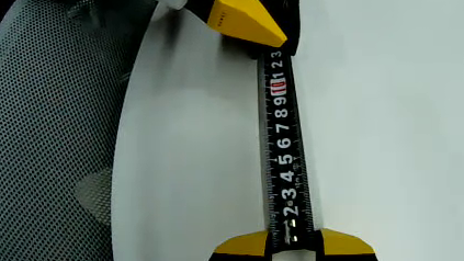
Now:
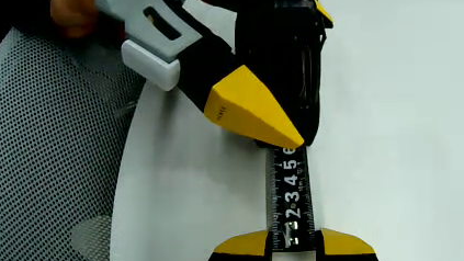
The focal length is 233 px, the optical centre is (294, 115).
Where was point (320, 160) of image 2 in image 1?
[307, 74]
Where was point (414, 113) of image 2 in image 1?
[390, 40]
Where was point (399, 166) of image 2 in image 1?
[378, 80]
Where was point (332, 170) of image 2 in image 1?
[318, 82]
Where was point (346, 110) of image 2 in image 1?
[328, 36]
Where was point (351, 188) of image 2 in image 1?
[335, 96]
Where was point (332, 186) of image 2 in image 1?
[318, 95]
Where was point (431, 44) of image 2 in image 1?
out of view
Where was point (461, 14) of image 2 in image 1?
out of view
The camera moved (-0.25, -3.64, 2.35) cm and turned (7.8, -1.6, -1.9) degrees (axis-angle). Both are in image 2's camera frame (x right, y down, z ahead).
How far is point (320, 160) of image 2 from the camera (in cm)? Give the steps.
Match in image 1: (307, 74)
Lens distortion: small
With the camera's turn undone = (307, 74) rotated by (-7.8, 1.6, 1.9) degrees = (314, 107)
Shift in y = 107 - 160 = -53 px
Pixels from centre = 107 - 115 = -8 px
Depth = (focal length * move down - pixels from centre * move ahead) / shift = (233 * (-3.64) - (-8) * 2.35) / (-53) = (-848.12 - (-18.8)) / (-53) = -829.32 / (-53) = 15.6 cm
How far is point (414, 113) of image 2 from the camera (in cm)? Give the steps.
Match in image 1: (390, 40)
Lens distortion: too large to triangulate
Depth: about 16.6 cm
